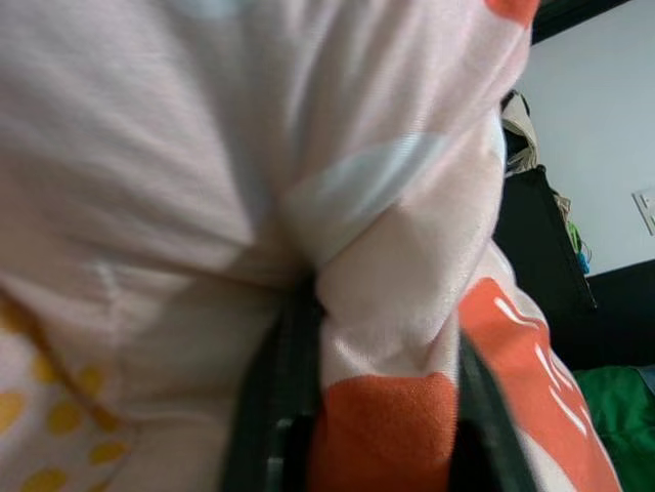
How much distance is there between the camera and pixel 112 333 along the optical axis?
0.082 metres

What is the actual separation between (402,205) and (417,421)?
0.034m

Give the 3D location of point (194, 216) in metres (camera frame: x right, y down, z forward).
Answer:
(-0.023, -0.005, 0.070)

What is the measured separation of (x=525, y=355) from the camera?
0.119 metres

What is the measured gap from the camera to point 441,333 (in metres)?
0.067

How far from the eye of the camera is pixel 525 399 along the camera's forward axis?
10.9 centimetres

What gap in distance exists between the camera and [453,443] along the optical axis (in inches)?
2.49

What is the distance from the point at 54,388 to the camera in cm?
8.6

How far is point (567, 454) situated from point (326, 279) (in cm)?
8.3

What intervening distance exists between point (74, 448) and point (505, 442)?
8.7 cm

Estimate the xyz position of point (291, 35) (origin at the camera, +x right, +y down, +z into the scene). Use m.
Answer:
(-0.006, -0.031, 0.061)

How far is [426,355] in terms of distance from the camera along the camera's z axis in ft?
0.216

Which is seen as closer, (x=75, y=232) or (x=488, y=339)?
(x=75, y=232)

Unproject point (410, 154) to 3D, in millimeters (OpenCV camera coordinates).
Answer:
(13, -15, 67)

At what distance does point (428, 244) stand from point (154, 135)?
46mm

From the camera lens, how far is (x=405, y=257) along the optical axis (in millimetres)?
69

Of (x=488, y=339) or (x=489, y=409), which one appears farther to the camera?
(x=488, y=339)

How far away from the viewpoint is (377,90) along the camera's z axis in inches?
2.50

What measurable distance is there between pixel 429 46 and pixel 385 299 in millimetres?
40

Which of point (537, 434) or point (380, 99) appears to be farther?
point (537, 434)

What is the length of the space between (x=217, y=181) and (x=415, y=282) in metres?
0.036
